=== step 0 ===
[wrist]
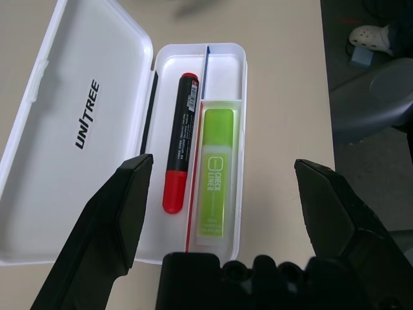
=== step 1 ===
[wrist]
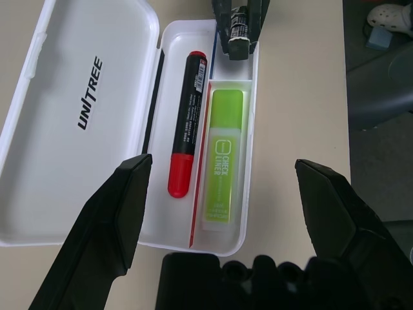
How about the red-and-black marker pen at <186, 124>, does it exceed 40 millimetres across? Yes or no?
no
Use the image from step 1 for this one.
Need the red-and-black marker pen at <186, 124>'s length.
That's around 125 millimetres.
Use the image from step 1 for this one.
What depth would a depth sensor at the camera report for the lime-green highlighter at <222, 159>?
Looks like 191 millimetres.
